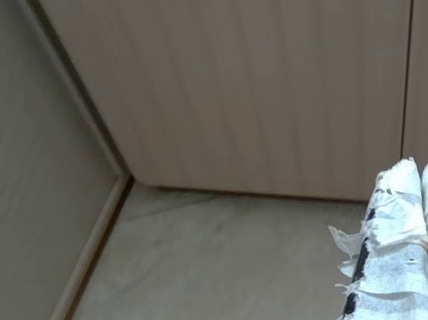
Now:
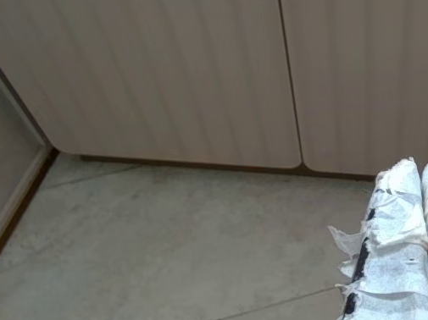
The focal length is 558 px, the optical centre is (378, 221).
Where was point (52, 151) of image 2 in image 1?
[129, 181]
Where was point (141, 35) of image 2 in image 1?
[252, 69]
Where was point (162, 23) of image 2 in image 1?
[276, 57]
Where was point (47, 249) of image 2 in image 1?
[132, 287]
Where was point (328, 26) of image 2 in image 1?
out of view
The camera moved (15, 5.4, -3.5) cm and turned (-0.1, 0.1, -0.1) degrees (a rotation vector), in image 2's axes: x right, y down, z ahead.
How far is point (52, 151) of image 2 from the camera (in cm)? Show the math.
In image 1: (129, 181)
Lens distortion: small
With the camera's turn undone = (129, 181) rotated by (0.1, -0.1, 0.1) degrees = (128, 180)
Disparity in x = 128 - 52 = 76 px
Pixels from centre = 128 - 378 = -250 px
Depth = (focal length * move right - pixels from centre * move ahead) / disparity = (558 * 15 - (-250) * (-3.5)) / 76 = (8370 - 875) / 76 = 7495 / 76 = 98.6 cm
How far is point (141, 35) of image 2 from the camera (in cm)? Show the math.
In image 1: (252, 69)
Lens distortion: small
With the camera's turn undone = (252, 69) rotated by (0.1, -0.1, 0.1) degrees = (251, 68)
Disparity in x = 251 - 141 = 110 px
Pixels from centre = 251 - 378 = -127 px
Depth = (focal length * move right - pixels from centre * move ahead) / disparity = (558 * 15 - (-127) * (-3.5)) / 110 = (8370 - 444.5) / 110 = 7925.5 / 110 = 72.0 cm
